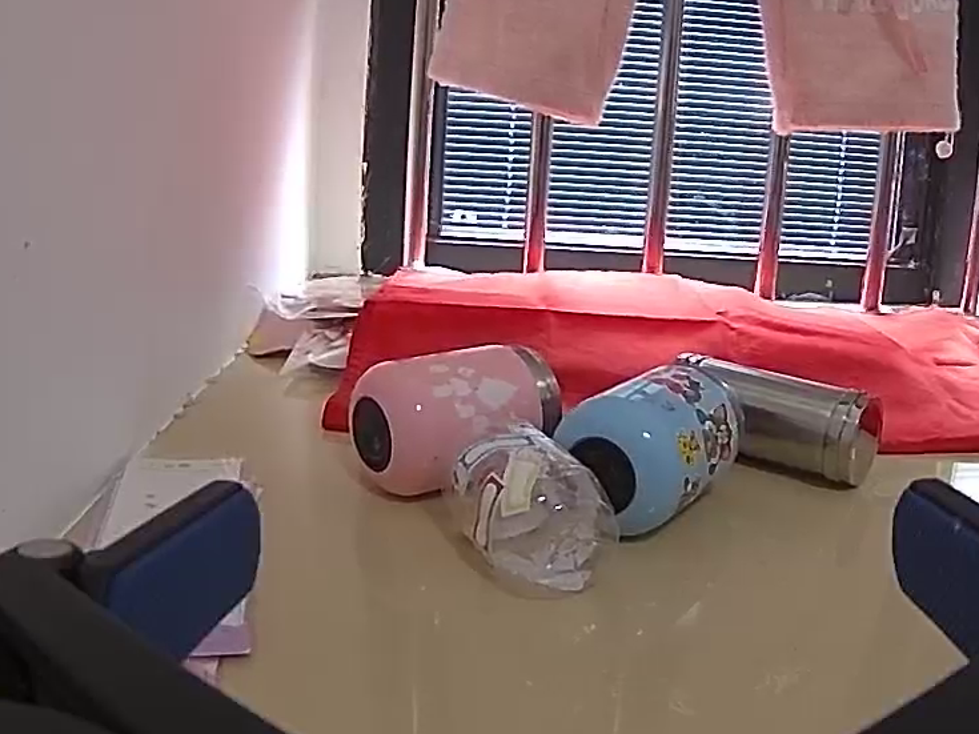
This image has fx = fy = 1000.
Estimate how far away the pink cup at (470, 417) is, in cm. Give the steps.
Real span ≈ 13.2 cm
Edges: (350, 440), (562, 401)
Apparent span = √((562 - 350)² + (440 - 401)²) = 216 px
Distance = focal length · real span / apparent span = 1000 · 13.2 / 216 = 61.1 cm
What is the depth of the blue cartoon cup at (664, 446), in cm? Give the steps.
Real span ≈ 7.7 cm
Edges: (623, 383), (698, 497)
Apparent span = √((698 - 623)² + (497 - 383)²) = 136 px
Distance = focal length · real span / apparent span = 1000 · 7.7 / 136 = 56.6 cm
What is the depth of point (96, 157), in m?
0.522
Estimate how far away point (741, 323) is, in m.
0.884
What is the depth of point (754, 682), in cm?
40.9
